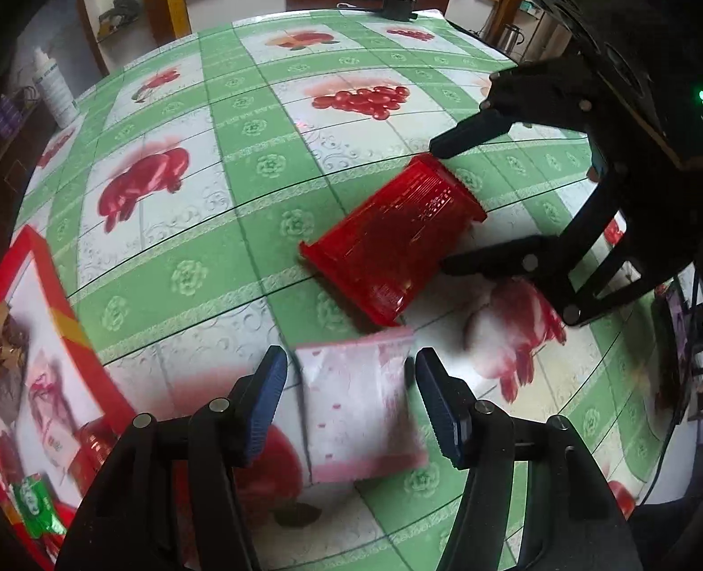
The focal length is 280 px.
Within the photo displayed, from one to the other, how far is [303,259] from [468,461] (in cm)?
11.8

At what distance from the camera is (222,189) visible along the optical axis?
0.154m

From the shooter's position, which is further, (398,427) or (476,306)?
(476,306)

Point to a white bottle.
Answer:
[54,91]

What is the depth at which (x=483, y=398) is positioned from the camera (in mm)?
125

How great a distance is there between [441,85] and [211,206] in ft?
0.847

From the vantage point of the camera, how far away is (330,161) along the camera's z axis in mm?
167

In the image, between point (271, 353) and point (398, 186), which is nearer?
point (271, 353)

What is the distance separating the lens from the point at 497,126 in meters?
0.123

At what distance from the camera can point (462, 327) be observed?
0.138 m

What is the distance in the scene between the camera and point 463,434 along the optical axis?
6.8 centimetres

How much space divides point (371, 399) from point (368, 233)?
0.080 meters

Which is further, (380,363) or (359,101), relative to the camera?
(359,101)

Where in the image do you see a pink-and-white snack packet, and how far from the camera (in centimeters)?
[360,405], 11.3 centimeters

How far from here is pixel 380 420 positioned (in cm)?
11.2

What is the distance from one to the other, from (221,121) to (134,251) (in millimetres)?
125

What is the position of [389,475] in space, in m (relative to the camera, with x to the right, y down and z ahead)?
(0.018, 0.092, 0.109)

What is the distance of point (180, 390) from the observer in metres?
0.112

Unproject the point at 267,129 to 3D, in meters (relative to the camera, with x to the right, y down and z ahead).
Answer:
(-0.062, -0.116, 0.175)

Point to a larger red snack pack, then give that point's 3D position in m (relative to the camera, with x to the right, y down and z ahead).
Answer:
(393,244), at (0.021, -0.021, 0.137)
